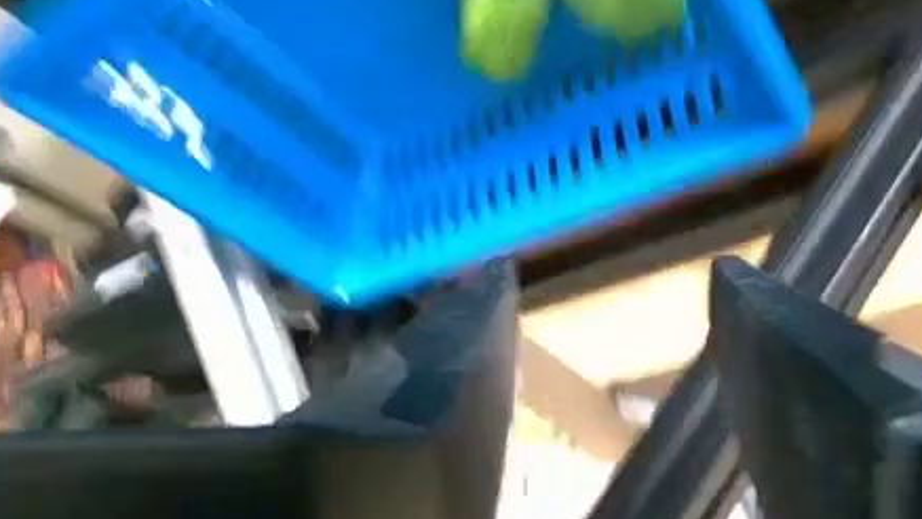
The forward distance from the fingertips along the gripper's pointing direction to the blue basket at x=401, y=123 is 13.4 centimeters.
